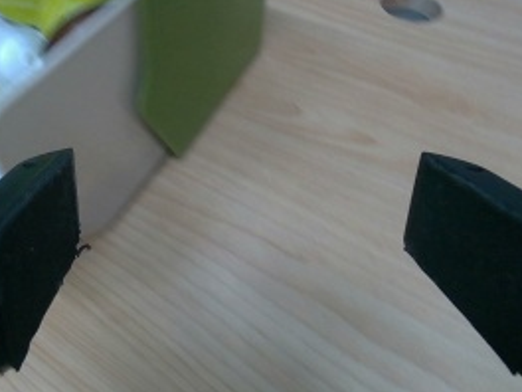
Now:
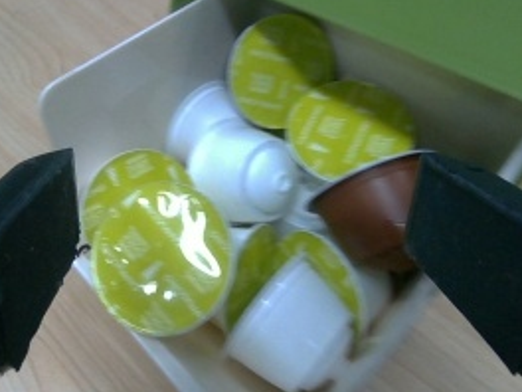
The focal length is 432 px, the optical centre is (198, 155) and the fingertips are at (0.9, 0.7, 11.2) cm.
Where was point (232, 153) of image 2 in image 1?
out of view
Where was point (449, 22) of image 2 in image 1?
out of view
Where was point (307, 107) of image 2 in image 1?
[54, 0]
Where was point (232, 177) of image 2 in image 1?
out of view
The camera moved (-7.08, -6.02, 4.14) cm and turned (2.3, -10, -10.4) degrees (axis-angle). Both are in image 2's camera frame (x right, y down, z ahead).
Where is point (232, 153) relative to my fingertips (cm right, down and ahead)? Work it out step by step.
In image 1: out of view, so can't triangulate
Depth by eye ≈ 18.5 cm
Right of the camera = (x - centre x) · depth / focal length = (232 - 198) · 18.5 / 432 = 1.5 cm
Down from the camera = (y - centre y) · depth / focal length = (153 - 155) · 18.5 / 432 = -0.1 cm
Offset = (right, down, depth) - fingertips = (1.5, -0.1, 18.5) - (0.9, 0.7, 11.2) = (0.6, -0.8, 7.3) cm
Between the fingers? no
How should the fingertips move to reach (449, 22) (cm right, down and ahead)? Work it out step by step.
In image 1: out of view, so can't triangulate
Depth by eye ≈ 15.5 cm
Right of the camera = (x - centre x) · depth / focal length = (449 - 198) · 15.5 / 432 = 9.0 cm
Down from the camera = (y - centre y) · depth / focal length = (22 - 155) · 15.5 / 432 = -4.8 cm
Offset = (right, down, depth) - fingertips = (9.0, -4.8, 15.5) - (0.9, 0.7, 11.2) = (8.1, -5.5, 4.3) cm
Between the fingers? no
